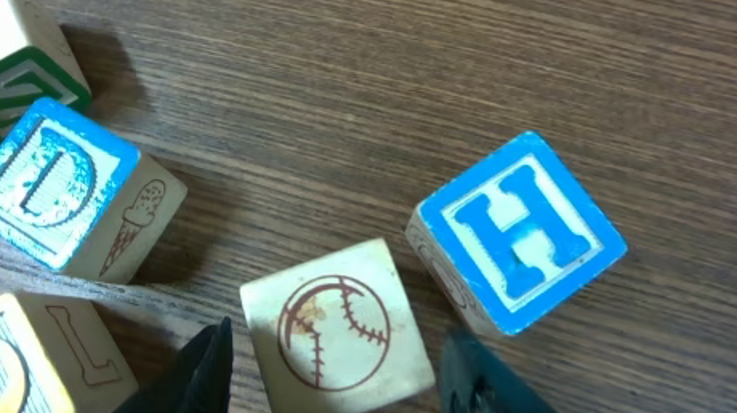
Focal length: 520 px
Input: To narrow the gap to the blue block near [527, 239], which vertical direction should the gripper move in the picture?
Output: up
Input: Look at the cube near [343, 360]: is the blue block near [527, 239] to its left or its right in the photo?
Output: right
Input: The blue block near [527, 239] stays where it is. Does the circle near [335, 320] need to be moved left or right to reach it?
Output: right
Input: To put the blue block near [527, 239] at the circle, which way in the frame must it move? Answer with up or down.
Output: down
